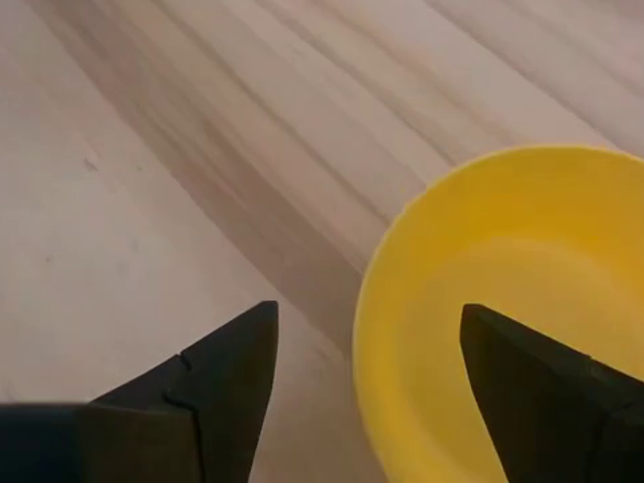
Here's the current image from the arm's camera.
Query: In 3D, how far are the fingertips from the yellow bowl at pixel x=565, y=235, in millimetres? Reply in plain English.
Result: The straight-line distance between the gripper tips and the yellow bowl is 89 millimeters.
